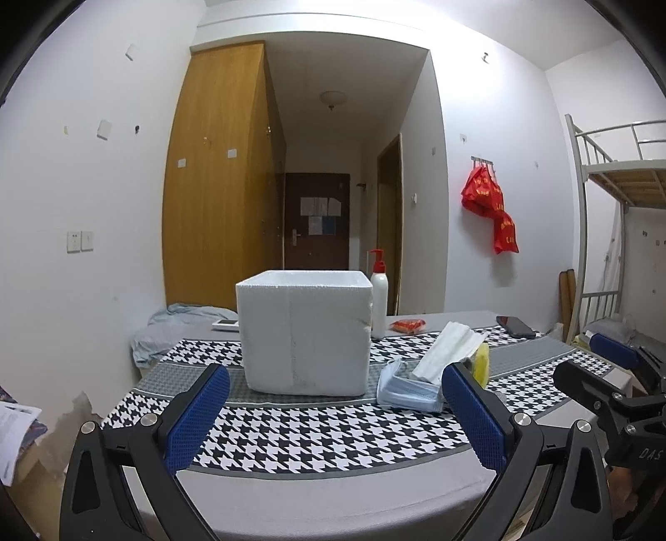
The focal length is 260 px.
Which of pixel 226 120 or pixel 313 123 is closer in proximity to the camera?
pixel 226 120

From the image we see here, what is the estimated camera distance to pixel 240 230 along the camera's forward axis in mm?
1443

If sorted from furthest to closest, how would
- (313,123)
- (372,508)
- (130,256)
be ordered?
(313,123)
(130,256)
(372,508)

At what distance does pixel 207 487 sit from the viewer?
165mm

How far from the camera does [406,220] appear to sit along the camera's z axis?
2.148 m

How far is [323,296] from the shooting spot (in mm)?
314

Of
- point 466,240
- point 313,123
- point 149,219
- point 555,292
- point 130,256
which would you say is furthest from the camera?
point 313,123

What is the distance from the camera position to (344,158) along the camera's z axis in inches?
148.71

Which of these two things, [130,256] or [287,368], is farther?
[130,256]

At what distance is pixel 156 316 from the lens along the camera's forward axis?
4.258 ft

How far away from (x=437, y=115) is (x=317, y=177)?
2668 millimetres

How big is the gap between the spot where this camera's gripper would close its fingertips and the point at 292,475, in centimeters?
16.8

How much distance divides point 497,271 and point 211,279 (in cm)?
193.2

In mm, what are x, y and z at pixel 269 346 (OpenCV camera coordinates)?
(-86, 75, 325)

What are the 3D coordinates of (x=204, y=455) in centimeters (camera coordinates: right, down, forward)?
(-14.2, 18.0, 20.9)

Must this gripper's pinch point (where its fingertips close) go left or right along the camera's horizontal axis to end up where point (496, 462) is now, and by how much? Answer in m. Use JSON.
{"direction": "right", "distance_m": 0.052}

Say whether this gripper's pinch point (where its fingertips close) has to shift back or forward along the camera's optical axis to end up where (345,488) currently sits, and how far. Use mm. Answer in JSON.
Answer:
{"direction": "forward", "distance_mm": 54}

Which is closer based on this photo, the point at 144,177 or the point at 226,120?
the point at 144,177

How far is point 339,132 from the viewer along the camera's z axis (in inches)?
126.44

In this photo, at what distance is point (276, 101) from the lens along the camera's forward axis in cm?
218.6

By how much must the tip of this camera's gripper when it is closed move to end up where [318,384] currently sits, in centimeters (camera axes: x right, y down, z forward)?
(-2.2, 9.7, 20.8)

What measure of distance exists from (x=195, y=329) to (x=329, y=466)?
526 millimetres

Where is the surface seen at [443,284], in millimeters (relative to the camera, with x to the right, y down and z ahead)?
(710, -38, 1579)

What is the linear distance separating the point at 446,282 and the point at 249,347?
1.470 metres

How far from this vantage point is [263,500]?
164 mm

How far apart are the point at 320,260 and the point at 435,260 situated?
2568mm

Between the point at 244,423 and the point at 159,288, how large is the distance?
151.1cm
